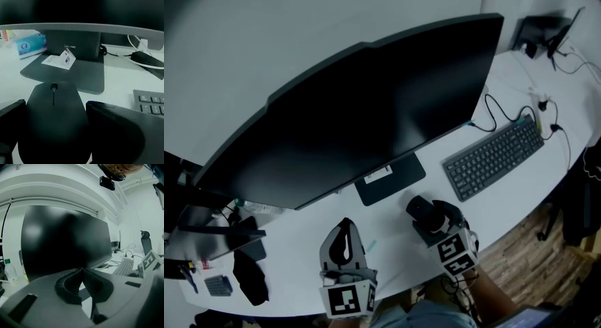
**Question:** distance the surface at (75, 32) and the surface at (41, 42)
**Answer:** roughly 0.144 meters

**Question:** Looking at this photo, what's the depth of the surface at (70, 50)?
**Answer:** Its depth is about 0.281 meters.

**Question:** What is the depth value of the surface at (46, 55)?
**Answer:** I'd estimate 0.297 meters.

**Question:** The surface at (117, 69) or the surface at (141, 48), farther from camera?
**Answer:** The more distant is the surface at (141, 48).

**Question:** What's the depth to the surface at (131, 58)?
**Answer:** Approximately 0.323 meters.

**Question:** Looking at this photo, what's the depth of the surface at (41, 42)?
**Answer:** Close to 0.306 meters.

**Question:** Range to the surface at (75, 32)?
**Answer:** About 0.243 meters.

